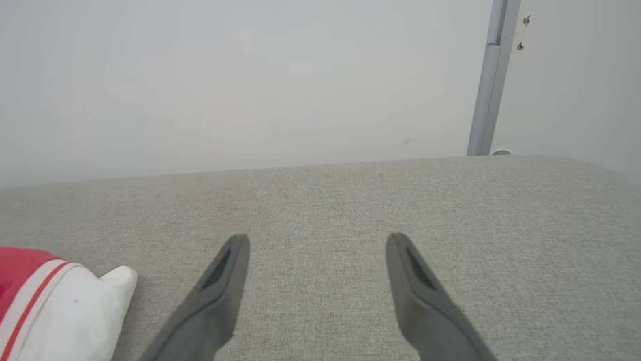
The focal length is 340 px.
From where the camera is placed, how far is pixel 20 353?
0.530ft

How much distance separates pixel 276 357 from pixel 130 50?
48.5 centimetres

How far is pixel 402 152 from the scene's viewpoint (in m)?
0.587

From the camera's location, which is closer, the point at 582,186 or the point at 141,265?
the point at 141,265

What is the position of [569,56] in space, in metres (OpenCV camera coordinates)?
(0.416, -0.206, 0.567)

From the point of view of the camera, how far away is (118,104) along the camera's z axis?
51.8 cm

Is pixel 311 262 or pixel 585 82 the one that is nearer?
pixel 311 262

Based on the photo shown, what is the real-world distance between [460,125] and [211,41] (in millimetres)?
416

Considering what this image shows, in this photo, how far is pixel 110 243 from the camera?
0.291 metres

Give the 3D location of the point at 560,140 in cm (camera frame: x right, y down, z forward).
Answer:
(45.4, -7.5, 64.4)

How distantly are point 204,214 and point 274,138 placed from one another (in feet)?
0.870

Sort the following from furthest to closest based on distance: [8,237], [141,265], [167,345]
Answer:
[8,237] → [141,265] → [167,345]

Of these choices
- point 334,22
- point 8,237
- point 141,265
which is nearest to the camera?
point 141,265

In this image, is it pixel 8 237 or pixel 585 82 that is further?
pixel 585 82

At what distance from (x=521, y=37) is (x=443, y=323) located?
0.619 meters

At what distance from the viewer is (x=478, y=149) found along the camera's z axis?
2.057 ft

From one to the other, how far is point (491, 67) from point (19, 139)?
2.628 ft

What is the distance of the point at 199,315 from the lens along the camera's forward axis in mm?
77

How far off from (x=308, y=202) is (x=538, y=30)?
494 mm

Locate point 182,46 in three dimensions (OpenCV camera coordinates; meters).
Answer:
(-0.203, -0.197, 0.484)

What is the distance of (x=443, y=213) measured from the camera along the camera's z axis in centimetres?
31.1

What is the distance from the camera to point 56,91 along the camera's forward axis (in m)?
0.502

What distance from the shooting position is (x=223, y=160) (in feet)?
1.885
